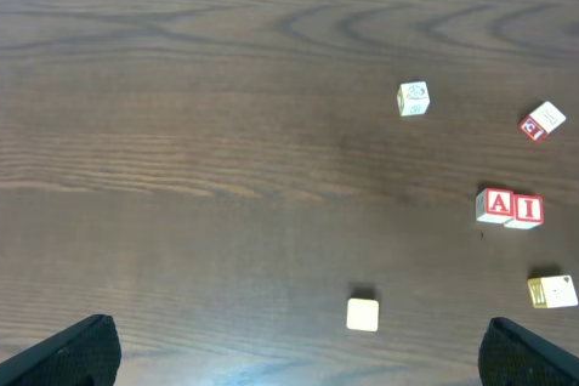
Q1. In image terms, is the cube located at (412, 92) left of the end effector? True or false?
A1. false

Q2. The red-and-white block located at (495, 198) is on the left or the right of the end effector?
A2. right

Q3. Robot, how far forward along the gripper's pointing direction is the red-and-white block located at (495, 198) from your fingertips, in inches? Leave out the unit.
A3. 12.2

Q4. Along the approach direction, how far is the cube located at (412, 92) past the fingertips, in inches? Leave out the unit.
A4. 16.0

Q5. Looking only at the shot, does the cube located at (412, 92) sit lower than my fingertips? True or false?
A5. false

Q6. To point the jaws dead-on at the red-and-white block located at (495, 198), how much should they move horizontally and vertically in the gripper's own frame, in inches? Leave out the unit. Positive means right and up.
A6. (8.5, -4.6)

